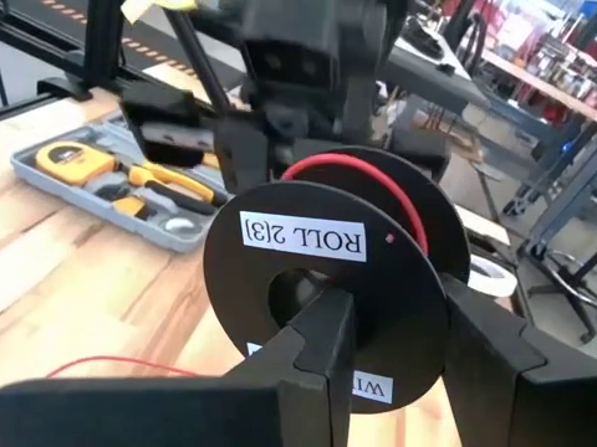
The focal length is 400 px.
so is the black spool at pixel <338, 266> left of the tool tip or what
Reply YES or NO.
YES

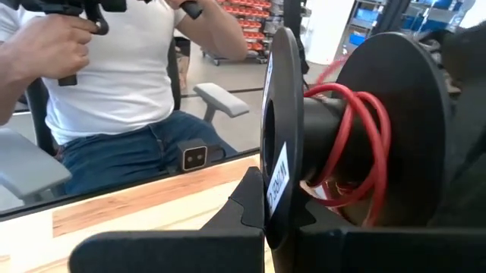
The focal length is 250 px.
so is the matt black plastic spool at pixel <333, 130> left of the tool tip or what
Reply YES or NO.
NO

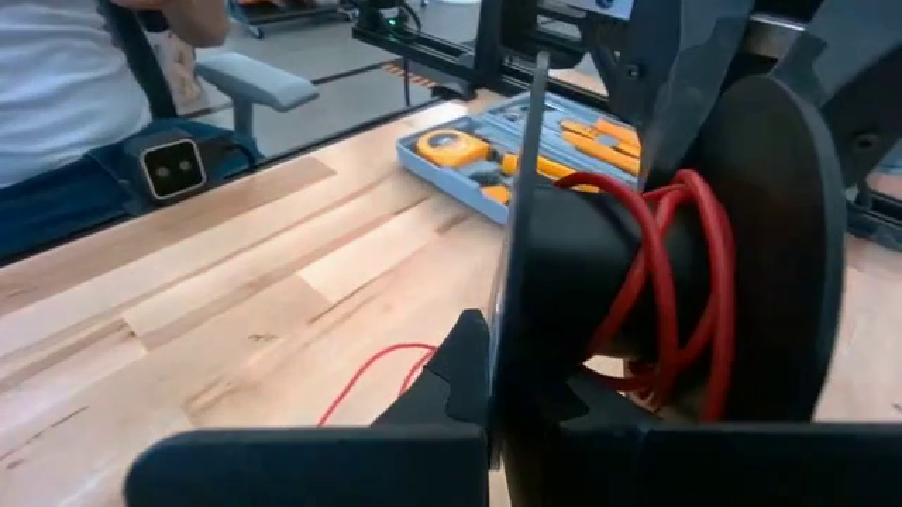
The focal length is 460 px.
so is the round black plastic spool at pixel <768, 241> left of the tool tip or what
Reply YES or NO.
NO

